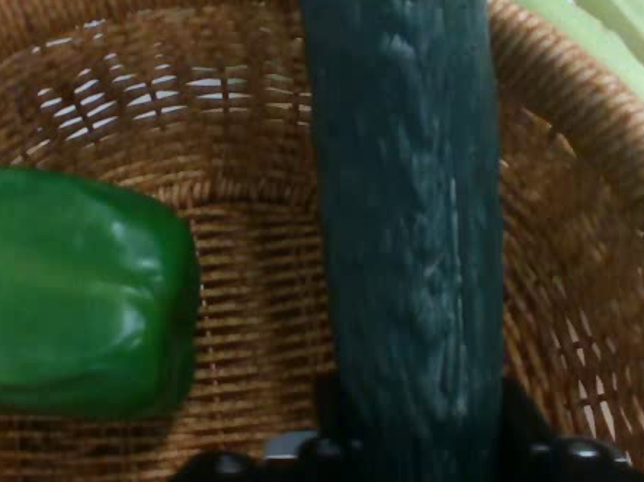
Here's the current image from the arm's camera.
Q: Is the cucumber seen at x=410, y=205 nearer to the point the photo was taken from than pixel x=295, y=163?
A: yes
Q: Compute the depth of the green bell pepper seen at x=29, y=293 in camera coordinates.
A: ~21.3 centimetres
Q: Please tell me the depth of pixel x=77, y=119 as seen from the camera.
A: ~27.0 centimetres
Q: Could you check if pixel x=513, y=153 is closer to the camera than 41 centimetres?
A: yes
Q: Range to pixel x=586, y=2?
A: ~27.7 centimetres
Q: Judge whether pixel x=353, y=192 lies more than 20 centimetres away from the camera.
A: no
